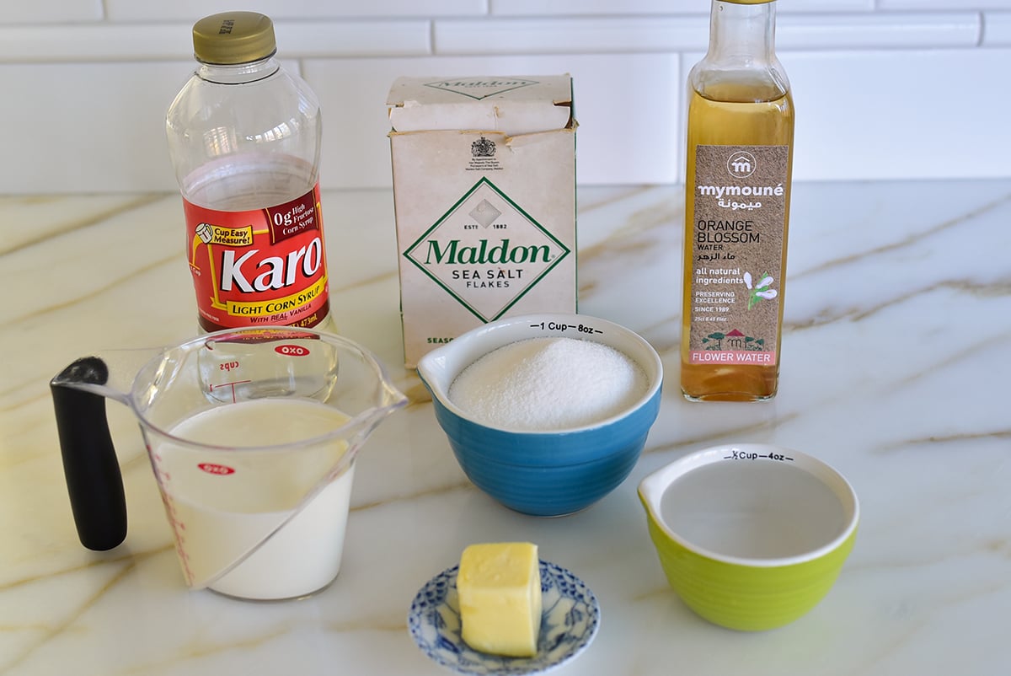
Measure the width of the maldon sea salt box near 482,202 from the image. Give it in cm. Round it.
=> 9 cm
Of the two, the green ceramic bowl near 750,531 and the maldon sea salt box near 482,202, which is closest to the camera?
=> The green ceramic bowl
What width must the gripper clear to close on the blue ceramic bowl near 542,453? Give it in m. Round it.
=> 0.11 m
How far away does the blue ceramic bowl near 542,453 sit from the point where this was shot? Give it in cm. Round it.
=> 76 cm
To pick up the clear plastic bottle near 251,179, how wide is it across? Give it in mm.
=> 71 mm
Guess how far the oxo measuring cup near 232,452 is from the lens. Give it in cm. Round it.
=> 72 cm
